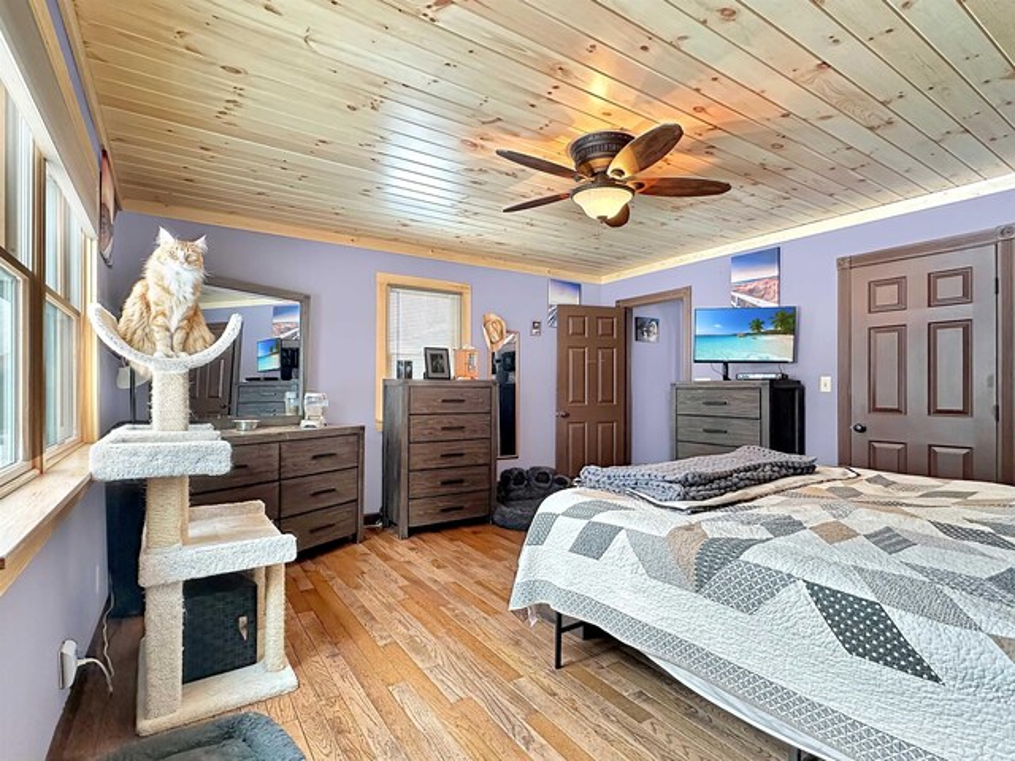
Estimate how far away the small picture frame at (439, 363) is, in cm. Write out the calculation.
Edges: (437, 347), (437, 379)
True size ≈ 25.4 cm
Size in pixels = 379 - 347 = 32 px
Focal length ≈ 540 px
Distance from the camera = focal length × true size / size in pixels = 540 × 25.4 / 32 = 428.6 cm
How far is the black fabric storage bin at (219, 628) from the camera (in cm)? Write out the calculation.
Edges: (219, 575), (219, 674)
True size ≈ 36.3 cm
Size in pixels = 674 - 575 = 99 px
Distance from the camera = focal length × true size / size in pixels = 540 × 36.3 / 99 = 198.0 cm
